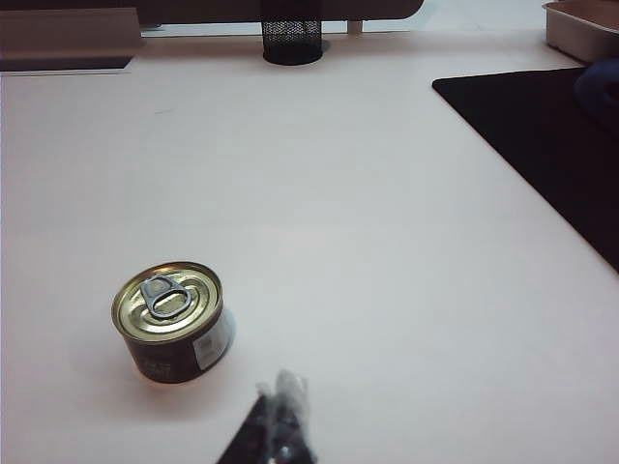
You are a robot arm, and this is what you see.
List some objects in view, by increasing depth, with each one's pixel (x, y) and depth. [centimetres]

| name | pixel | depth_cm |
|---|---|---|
| small tin can | [171, 319] | 21.6 |
| black mat | [534, 120] | 44.9 |
| beige tray | [585, 30] | 55.3 |
| black mesh pen holder | [291, 29] | 57.7 |

